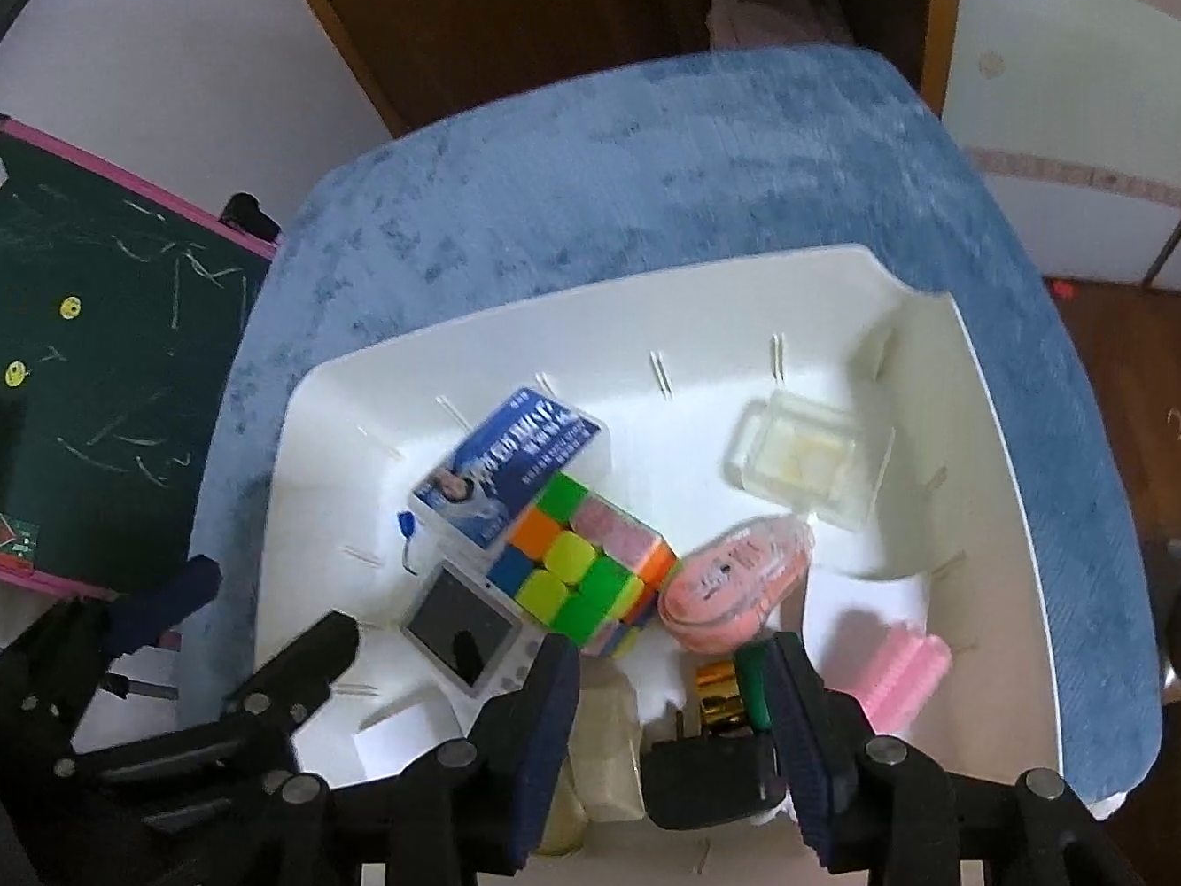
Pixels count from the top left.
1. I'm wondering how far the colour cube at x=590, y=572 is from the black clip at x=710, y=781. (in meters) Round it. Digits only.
0.09
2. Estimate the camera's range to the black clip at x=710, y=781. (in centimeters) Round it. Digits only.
18
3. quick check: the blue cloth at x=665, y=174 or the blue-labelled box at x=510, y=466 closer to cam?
blue-labelled box
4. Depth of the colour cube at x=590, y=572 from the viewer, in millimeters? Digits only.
197
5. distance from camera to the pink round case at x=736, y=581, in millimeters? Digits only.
211
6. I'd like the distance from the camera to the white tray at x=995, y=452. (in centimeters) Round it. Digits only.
16
